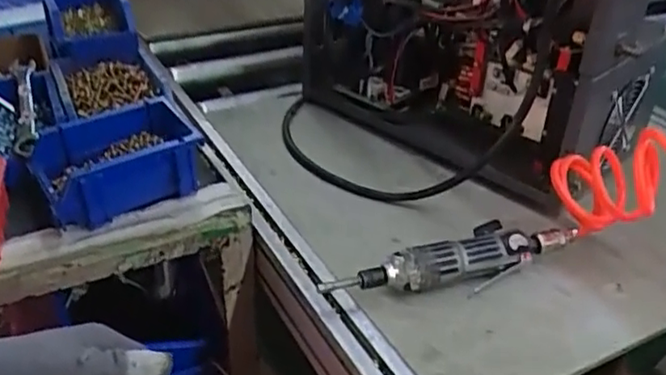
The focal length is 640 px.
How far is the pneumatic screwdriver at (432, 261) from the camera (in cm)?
62.6
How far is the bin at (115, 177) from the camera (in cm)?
68.7
